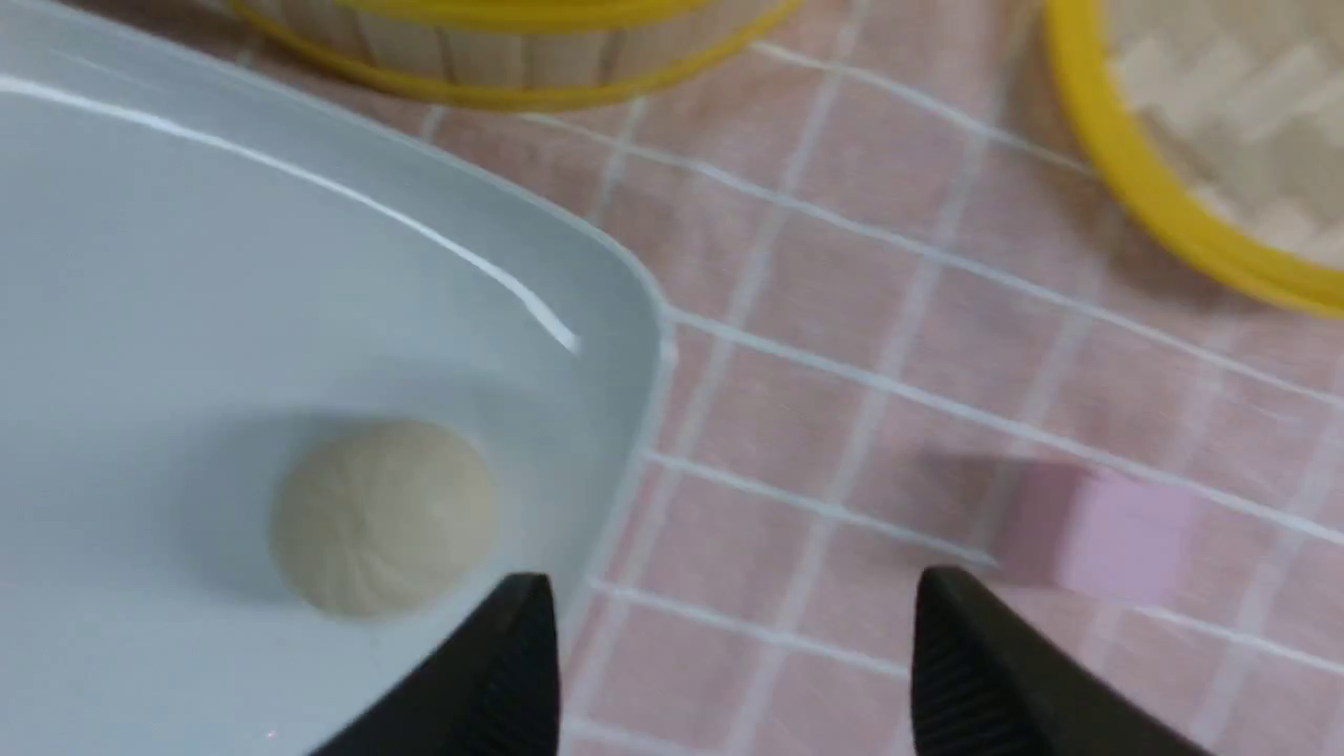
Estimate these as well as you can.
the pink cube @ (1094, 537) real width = 1.3 in
